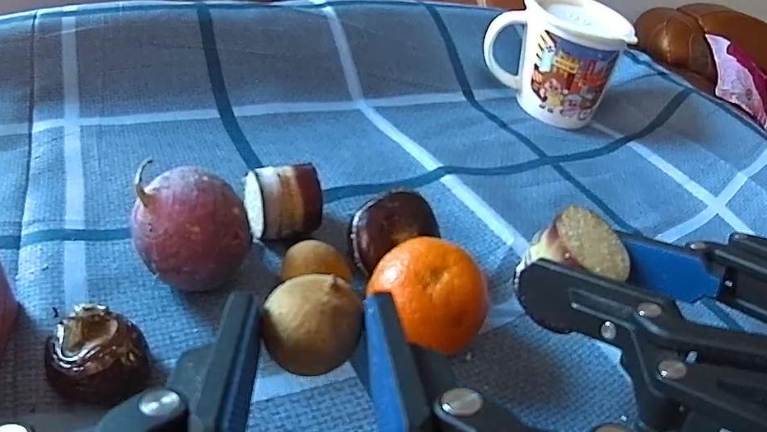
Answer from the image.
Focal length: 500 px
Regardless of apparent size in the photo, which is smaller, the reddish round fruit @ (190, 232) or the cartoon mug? The reddish round fruit.
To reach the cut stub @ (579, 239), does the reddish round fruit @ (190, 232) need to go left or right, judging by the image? Right.
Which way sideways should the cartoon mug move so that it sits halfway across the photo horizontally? Left.
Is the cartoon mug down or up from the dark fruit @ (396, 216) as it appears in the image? Up.
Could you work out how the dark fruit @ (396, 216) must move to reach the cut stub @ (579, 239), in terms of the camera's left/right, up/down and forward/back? 4.9 cm to the right / 0.3 cm down / 7.2 cm back.
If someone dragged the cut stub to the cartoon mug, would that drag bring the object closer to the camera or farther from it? Farther.
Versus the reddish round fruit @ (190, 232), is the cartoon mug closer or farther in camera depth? Farther.
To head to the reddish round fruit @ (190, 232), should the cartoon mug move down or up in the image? Down.
